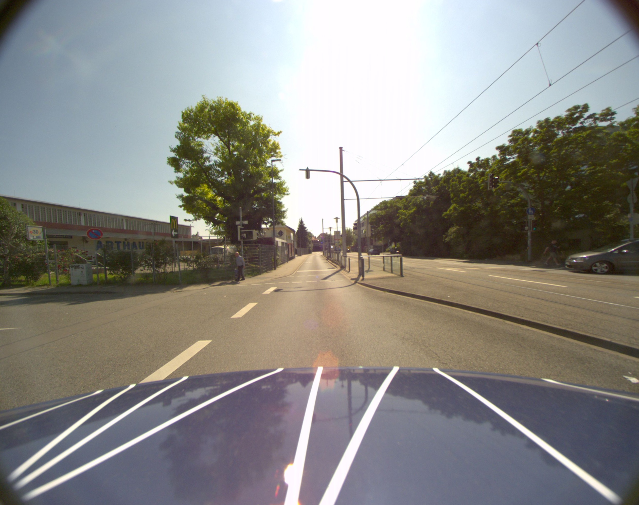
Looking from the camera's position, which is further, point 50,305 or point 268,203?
point 268,203

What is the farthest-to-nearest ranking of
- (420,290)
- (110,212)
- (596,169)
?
(110,212)
(596,169)
(420,290)

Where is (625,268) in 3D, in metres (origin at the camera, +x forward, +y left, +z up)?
(9.99, -13.55, -0.61)

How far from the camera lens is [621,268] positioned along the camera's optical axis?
1001 centimetres

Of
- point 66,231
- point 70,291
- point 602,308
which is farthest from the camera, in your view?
point 66,231

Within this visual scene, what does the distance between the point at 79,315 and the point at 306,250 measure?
66252 millimetres

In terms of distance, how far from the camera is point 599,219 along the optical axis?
51.2 ft

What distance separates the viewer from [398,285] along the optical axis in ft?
30.6

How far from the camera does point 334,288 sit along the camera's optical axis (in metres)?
9.84

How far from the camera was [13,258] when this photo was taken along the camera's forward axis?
445 inches

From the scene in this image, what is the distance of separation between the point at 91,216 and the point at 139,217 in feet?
25.7

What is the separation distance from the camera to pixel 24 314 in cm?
709

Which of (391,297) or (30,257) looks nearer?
(391,297)

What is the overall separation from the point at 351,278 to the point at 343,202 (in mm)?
8427

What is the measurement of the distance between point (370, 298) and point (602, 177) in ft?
64.8

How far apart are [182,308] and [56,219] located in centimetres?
3517

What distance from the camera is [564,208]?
50.6 ft

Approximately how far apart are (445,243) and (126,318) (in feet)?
121

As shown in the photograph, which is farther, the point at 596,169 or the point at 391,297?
the point at 596,169

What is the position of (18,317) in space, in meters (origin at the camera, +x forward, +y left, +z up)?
(6.73, 9.05, -1.86)

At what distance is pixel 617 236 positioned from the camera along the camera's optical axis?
14908 mm

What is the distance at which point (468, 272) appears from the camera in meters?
12.4

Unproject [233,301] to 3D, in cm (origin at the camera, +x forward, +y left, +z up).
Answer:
(790, 307, -164)
